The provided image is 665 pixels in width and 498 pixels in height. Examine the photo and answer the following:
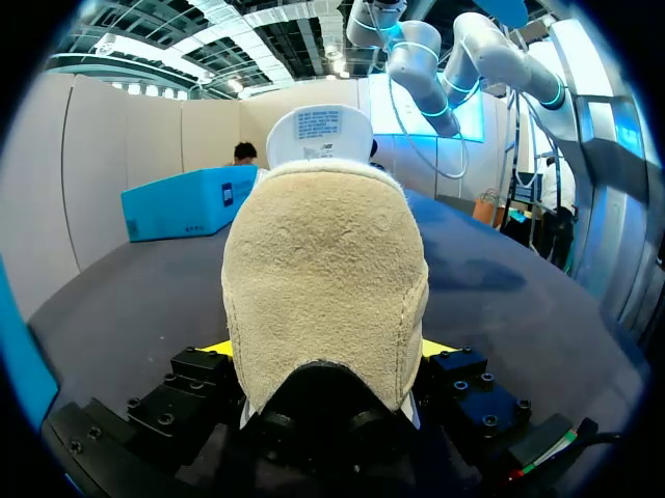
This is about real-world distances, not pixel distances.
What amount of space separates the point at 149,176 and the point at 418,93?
2.30 m

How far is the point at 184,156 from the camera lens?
1.88 m

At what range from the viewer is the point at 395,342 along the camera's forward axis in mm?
56

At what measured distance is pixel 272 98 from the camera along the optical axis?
81.71 inches

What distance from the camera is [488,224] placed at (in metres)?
1.43

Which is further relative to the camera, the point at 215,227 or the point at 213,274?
the point at 215,227

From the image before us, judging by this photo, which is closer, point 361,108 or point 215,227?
point 215,227

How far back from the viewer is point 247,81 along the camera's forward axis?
10.908 ft

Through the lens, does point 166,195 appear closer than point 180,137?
Yes

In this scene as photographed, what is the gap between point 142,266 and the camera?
28.0 centimetres

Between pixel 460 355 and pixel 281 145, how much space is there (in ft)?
0.51

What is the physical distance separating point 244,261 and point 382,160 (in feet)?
7.28

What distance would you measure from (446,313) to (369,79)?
2.26 m

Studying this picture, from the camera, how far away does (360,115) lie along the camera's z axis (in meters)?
0.13

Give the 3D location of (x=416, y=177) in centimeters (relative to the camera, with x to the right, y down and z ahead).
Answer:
(85.3, -76.0, 198.7)

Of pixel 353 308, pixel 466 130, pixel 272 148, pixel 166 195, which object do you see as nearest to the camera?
pixel 353 308

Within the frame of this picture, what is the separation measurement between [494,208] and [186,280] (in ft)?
6.33

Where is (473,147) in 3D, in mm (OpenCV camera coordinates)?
(1396, -1041, 1634)

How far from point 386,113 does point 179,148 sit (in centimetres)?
218.2

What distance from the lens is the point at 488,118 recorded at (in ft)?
4.83

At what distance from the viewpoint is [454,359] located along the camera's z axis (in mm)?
64

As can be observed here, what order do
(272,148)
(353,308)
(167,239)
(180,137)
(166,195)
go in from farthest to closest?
(180,137) > (167,239) > (166,195) > (272,148) > (353,308)

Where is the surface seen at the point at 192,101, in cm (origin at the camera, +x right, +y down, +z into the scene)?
(-157.0, -174.4, 167.2)
